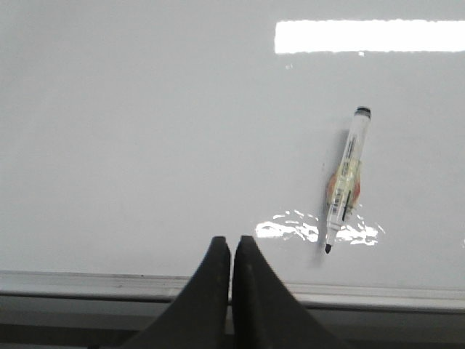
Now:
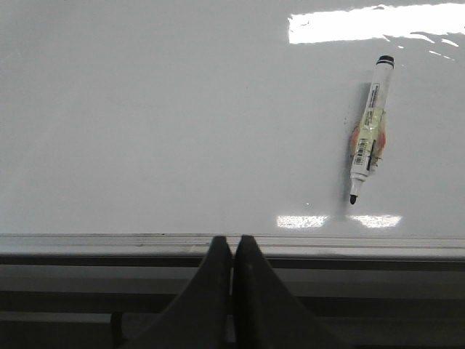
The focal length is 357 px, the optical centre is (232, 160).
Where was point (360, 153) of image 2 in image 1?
[336, 204]
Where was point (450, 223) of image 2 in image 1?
[418, 273]
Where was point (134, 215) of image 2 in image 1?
[113, 255]
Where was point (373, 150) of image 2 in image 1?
[348, 201]
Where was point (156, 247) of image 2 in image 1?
[134, 289]
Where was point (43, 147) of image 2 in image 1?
[25, 183]
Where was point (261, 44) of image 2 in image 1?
[245, 87]
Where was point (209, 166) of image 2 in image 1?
[190, 208]
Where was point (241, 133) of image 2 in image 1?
[223, 176]
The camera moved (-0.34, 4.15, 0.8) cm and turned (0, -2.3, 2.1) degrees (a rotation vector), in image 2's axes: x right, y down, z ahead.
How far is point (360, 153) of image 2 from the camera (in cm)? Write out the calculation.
In image 1: (336, 204)
Lens distortion: small
Without the rotation = (336, 204) rotated by (0, 2.3, -2.1) degrees = (353, 200)
Parallax in y = 200 − 153 = 47 px
Pixels from centre = 200 − 160 = 40 px
Depth = (focal length × move down − pixels from centre × move ahead) / parallax = (357 × 4.15 − 40 × 0.8) / 47 = (1481.55 − 32) / 47 = 1449.55 / 47 = 30.8 cm
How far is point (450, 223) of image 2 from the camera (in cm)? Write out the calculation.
In image 1: (418, 273)
Lens distortion: small
Without the rotation = (418, 273) rotated by (0, 2.3, -2.1) degrees = (441, 268)
Parallax in y = 268 − 223 = 45 px
Pixels from centre = 268 − 160 = 108 px
Depth = (focal length × move down − pixels from centre × move ahead) / parallax = (357 × 4.15 − 108 × 0.8) / 45 = (1481.55 − 86.4) / 45 = 1395.15 / 45 = 31.0 cm
